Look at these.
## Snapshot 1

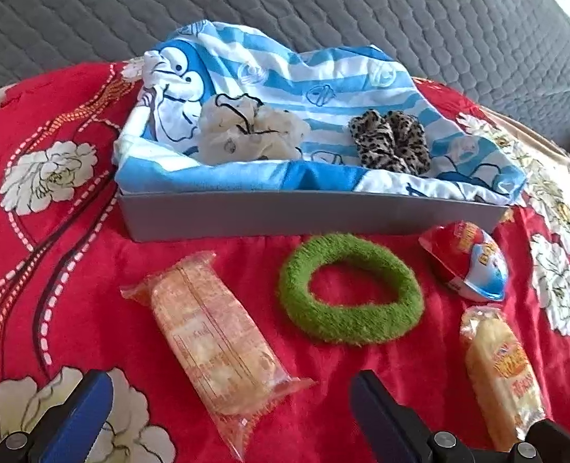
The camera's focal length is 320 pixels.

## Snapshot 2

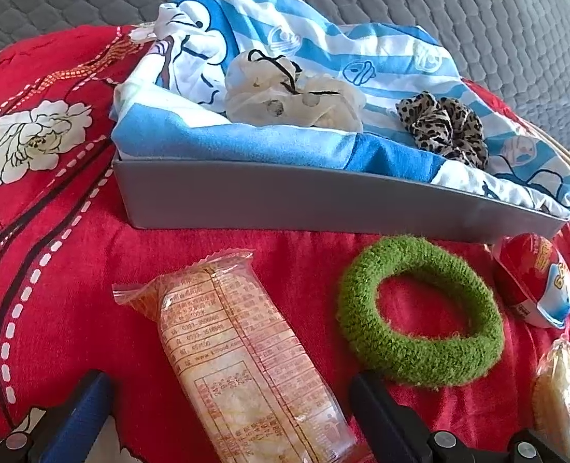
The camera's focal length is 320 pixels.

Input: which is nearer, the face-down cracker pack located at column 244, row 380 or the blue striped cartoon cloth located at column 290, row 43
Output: The face-down cracker pack
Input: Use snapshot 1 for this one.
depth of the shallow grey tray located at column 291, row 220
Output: 204 millimetres
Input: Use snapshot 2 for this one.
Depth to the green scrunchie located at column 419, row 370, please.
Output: 103 millimetres
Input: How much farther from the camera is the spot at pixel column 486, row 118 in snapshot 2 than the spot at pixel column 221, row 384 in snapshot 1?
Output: 135 millimetres
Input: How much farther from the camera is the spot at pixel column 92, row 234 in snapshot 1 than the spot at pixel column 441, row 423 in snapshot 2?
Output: 82 millimetres
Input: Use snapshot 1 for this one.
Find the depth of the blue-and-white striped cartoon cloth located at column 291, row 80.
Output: 338 millimetres
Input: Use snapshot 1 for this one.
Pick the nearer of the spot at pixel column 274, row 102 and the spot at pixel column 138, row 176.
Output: The spot at pixel column 138, row 176
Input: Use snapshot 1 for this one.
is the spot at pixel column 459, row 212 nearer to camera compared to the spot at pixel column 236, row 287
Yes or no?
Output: No
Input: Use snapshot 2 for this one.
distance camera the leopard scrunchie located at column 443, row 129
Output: 203 millimetres
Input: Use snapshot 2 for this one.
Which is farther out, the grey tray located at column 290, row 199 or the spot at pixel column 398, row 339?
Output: The grey tray located at column 290, row 199
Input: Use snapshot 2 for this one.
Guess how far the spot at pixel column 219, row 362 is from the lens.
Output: 85 millimetres
